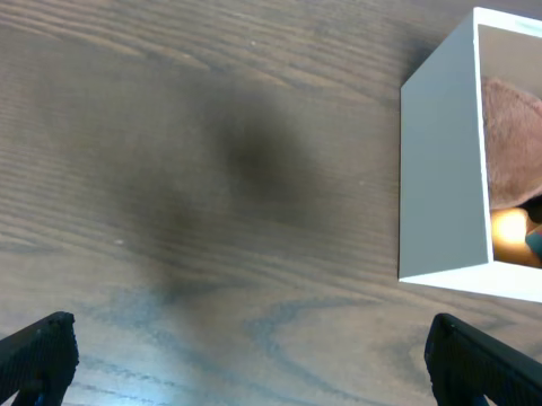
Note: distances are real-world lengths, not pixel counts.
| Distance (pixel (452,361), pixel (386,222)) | 0.238 meters. |
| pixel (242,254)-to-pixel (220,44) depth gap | 0.052 meters. |
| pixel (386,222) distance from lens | 0.321 meters. |
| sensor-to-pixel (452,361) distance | 0.090 meters. |
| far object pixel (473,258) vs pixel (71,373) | Pixel (473,258). |
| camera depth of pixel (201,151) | 0.306 meters. |
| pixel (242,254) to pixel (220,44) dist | 0.197 meters. |
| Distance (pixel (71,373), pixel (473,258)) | 0.217 meters. |
